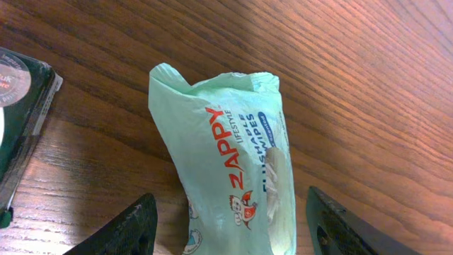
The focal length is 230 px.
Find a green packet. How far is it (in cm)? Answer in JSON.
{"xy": [219, 117], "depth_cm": 7.6}
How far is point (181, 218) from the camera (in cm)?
12.0
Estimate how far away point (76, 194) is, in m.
0.100
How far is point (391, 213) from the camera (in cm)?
19.8
